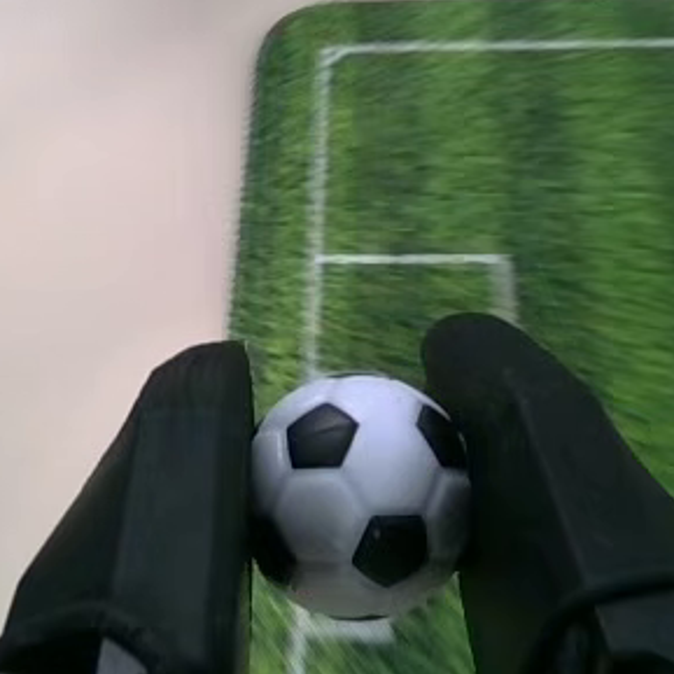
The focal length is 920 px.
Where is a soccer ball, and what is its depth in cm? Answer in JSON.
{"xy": [362, 481], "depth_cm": 7.7}
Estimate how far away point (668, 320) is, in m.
0.151
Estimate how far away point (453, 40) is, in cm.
18.9
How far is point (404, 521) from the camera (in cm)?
7.7
